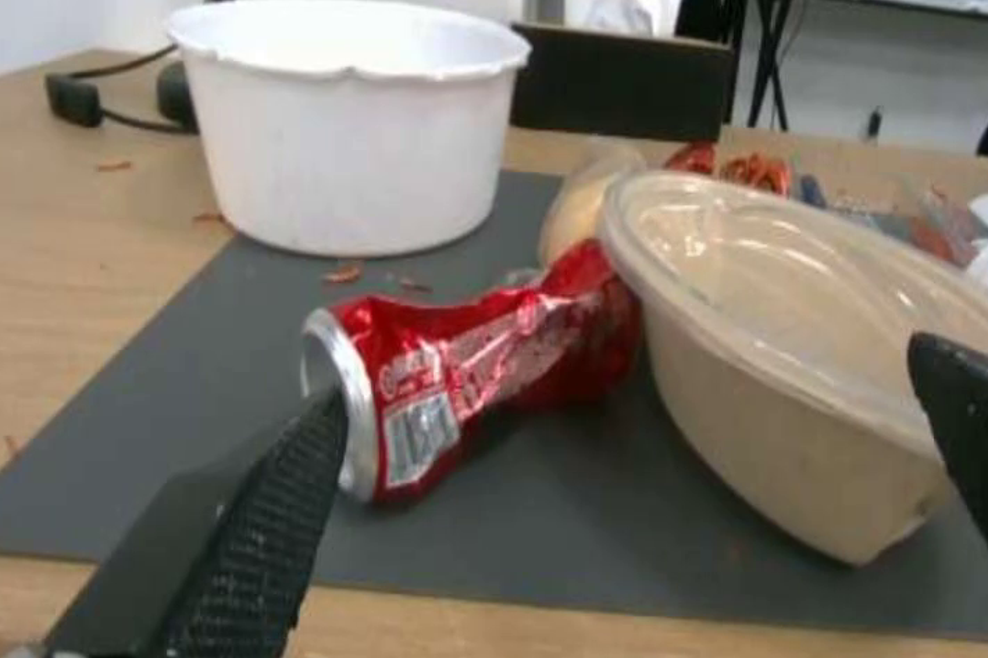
**Please report the distance between the lens and the crushed red can near [421, 374].**
245mm

**open gripper how much for the barcode label?**
27mm

